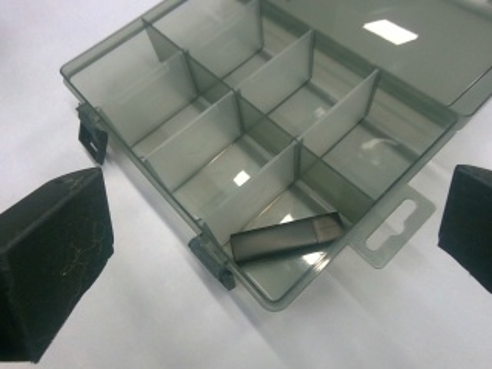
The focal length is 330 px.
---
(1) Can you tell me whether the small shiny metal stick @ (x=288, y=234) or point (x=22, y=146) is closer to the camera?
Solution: the small shiny metal stick @ (x=288, y=234)
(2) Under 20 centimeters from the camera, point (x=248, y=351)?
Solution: yes
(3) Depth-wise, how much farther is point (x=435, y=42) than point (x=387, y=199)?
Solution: 8.5 centimeters
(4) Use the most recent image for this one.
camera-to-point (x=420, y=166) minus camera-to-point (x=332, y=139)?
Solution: -4.0 centimeters
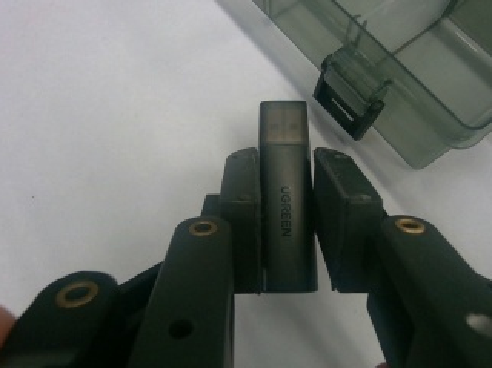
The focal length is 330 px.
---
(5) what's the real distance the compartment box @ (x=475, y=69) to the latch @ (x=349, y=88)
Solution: 7.0 centimeters
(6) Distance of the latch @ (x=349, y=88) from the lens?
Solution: 11.4 centimeters
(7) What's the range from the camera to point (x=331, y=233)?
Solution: 8.2 centimeters
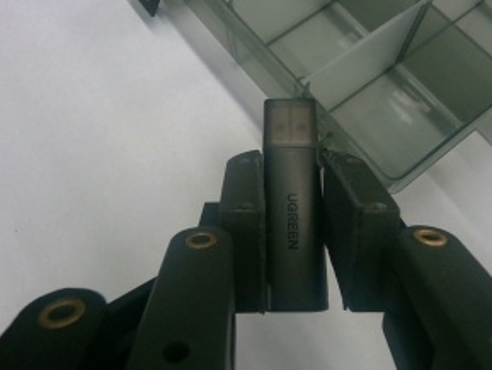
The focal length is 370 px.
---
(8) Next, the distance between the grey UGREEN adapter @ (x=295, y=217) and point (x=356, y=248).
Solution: 2.3 centimeters
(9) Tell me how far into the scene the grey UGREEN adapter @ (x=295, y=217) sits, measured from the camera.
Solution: 9.6 centimeters
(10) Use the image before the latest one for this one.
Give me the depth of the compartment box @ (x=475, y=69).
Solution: 13.9 centimeters
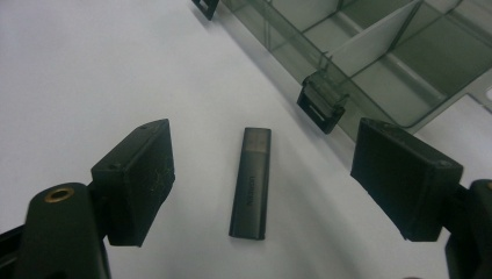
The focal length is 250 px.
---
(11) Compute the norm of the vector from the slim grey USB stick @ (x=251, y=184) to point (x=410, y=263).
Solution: 8.6 centimeters
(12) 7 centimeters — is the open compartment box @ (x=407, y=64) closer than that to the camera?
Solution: no
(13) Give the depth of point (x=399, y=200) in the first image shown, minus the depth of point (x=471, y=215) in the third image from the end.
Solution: 2.7 centimeters
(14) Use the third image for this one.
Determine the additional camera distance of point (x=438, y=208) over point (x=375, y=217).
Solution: 8.5 centimeters
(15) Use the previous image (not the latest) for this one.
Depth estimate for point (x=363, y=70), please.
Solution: 16.0 centimeters
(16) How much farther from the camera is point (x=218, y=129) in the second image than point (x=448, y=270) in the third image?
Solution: 8.1 centimeters
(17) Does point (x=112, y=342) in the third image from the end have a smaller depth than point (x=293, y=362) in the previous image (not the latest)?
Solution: yes
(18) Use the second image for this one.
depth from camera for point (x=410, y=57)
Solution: 14.3 centimeters
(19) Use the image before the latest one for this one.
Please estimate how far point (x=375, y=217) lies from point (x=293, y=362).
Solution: 9.5 centimeters
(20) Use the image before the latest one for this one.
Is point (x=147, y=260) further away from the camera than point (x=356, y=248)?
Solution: yes
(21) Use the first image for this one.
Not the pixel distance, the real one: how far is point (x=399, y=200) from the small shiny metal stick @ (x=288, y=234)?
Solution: 5.8 centimeters
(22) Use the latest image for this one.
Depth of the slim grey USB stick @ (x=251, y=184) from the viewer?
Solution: 13.4 centimeters
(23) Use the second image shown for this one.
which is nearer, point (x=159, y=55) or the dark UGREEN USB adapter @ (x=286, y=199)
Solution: the dark UGREEN USB adapter @ (x=286, y=199)
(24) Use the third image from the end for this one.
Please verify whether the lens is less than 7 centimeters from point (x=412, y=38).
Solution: no
